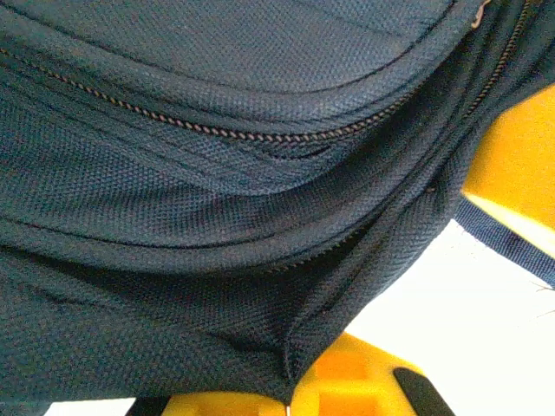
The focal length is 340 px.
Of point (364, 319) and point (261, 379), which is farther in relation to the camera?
point (364, 319)

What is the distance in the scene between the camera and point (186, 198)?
0.074 meters

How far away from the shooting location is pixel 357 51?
7.1 cm

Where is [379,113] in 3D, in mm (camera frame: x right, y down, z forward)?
(23, -22, 77)

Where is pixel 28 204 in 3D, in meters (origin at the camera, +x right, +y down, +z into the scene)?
(-0.051, -0.001, 0.067)

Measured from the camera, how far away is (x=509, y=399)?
153 mm

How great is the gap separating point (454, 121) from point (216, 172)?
0.183ft

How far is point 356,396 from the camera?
0.190 feet

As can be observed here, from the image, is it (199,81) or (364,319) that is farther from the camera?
(364,319)

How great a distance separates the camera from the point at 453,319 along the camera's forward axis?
0.497 ft

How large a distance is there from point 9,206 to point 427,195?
88mm

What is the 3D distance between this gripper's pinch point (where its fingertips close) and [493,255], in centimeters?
11.5

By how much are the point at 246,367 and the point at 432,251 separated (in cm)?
11.5

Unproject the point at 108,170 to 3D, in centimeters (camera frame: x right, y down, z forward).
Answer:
(-3.6, -0.8, 7.0)

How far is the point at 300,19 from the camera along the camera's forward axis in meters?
0.072

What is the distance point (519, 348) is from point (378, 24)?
0.160 m

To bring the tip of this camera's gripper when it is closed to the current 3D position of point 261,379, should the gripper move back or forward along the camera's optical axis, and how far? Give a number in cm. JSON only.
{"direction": "back", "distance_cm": 3.3}

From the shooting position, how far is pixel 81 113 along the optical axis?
0.067 metres

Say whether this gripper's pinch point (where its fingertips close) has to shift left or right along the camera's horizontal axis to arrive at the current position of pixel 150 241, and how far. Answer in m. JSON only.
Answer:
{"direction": "left", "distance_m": 0.029}

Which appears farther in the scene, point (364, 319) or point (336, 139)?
point (364, 319)

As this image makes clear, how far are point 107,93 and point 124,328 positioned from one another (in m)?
0.046

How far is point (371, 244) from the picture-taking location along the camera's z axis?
2.92 inches

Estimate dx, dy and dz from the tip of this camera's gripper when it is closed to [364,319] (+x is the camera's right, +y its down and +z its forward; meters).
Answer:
(0.035, 0.014, 0.054)

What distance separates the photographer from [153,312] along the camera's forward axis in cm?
6.8

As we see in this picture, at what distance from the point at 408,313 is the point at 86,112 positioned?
14.3 centimetres
